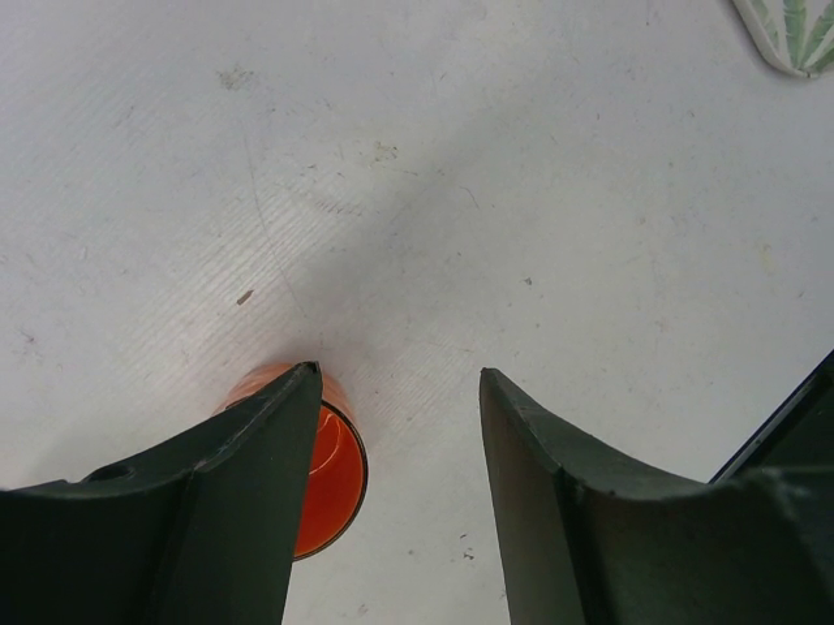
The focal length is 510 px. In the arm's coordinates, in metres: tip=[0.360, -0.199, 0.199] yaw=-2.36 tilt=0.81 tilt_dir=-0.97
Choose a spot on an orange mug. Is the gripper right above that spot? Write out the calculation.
Orange mug: at (332, 477)
Where the gripper would land: (357, 318)
Gap right in the image ≈ -0.017 m
Gap up in the image ≈ -0.086 m
Image right, in the arm's axes = (cos(yaw), sin(yaw)) = (cos(-2.36), sin(-2.36)) = (-0.710, -0.704)
Image up, in the arm's axes = (-sin(yaw), cos(yaw)) = (0.704, -0.710)
Move = gap right · image right + gap up · image up = -0.017 · (-0.710, -0.704) + (-0.086) · (0.704, -0.710) = (-0.048, 0.073) m
Goal = tip + move = (0.360, -0.199) + (-0.048, 0.073) = (0.312, -0.126) m
Length of the move = √((-0.048)² + 0.073²) = 0.087 m
Lined up (within 0.02 m)? 0.087 ≥ 0.02, so no
